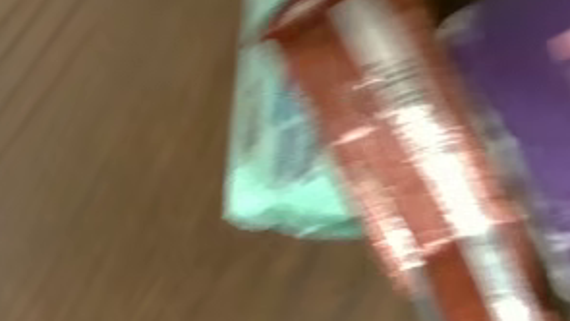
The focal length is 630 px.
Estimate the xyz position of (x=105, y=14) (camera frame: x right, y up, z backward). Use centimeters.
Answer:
(-8.3, 6.7, -28.6)

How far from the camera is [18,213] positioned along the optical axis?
12.33 inches

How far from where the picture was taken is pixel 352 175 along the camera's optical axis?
7.44 inches

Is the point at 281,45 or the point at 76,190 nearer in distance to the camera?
the point at 281,45

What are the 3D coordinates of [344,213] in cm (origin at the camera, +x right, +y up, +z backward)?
(2.0, -1.9, -22.0)

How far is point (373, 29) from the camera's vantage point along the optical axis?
0.178 metres

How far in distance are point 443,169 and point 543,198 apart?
27mm

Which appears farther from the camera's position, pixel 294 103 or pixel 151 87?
pixel 151 87

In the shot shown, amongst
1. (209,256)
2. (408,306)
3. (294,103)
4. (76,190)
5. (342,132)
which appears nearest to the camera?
(342,132)

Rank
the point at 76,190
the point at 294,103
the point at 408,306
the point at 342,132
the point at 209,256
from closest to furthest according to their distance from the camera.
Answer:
the point at 342,132
the point at 294,103
the point at 408,306
the point at 209,256
the point at 76,190

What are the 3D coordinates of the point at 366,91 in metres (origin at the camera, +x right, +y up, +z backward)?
(0.023, 0.019, -0.181)

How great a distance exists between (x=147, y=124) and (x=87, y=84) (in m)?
0.039

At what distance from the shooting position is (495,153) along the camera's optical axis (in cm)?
17.0

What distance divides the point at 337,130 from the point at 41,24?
7.27 inches

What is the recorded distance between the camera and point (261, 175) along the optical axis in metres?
0.232

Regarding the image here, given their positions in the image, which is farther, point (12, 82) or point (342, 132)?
point (12, 82)

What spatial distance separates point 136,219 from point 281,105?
0.105 m

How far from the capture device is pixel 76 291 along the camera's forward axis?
0.985 feet

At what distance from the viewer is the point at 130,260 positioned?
287 mm

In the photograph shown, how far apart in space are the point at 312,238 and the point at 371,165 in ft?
0.242

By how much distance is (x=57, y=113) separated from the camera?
30.0 centimetres

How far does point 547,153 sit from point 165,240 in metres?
0.172

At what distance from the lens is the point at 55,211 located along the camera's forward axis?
0.303m
